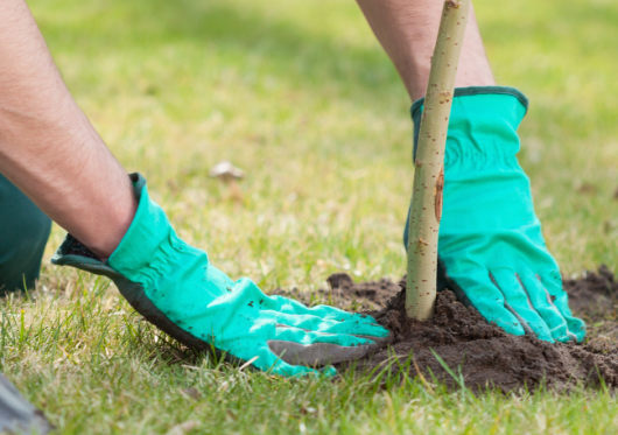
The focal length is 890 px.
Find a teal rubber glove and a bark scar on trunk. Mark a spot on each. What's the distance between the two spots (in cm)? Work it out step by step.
Teal rubber glove: at (222, 302), depth ≈ 71.9 cm
Bark scar on trunk: at (439, 194), depth ≈ 68.5 cm
Offset across the image ≈ 19.2 cm
Depth offset = 71.9 - 68.5 = 3.4 cm
Total distance = √(offset across the image² + depth offset²) = √(19.2² + 3.4²) = 19.5 cm
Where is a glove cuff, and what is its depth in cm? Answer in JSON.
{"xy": [479, 123], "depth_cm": 77.2}
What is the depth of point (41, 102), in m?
0.658
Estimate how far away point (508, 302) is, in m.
0.753
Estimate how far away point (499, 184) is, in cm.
77.6
